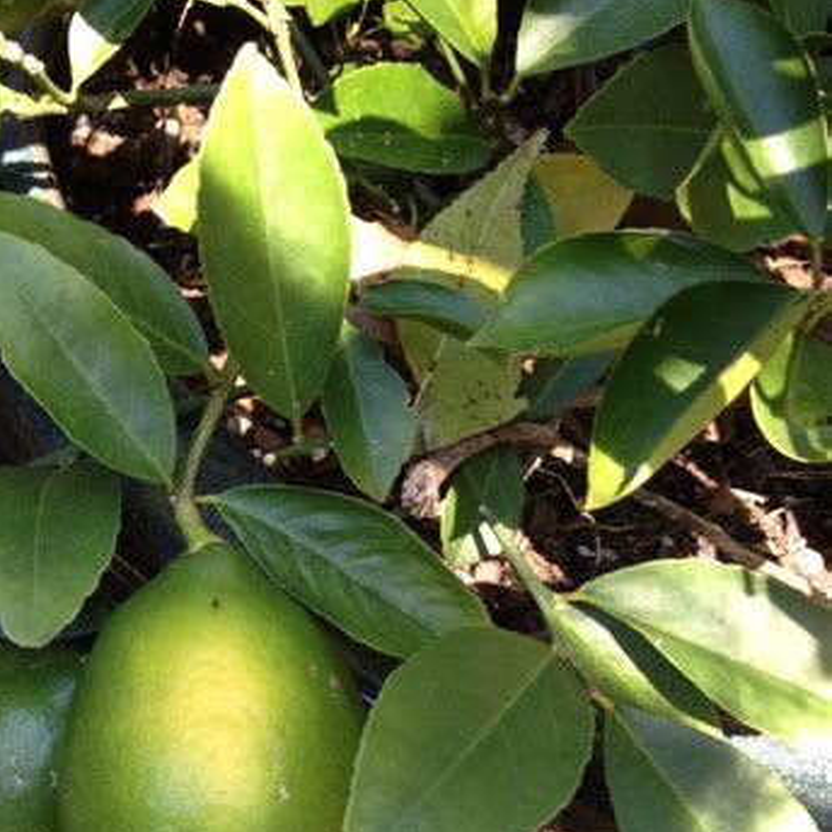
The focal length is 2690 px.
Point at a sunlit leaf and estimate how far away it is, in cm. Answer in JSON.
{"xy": [351, 564], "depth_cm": 51.8}
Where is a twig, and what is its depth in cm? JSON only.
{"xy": [542, 436], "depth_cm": 58.6}
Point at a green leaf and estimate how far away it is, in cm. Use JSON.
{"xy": [272, 235], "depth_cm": 51.4}
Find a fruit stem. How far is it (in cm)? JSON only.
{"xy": [194, 460], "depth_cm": 53.4}
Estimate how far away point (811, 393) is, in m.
0.543
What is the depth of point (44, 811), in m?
0.545
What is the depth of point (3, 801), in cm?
54.1
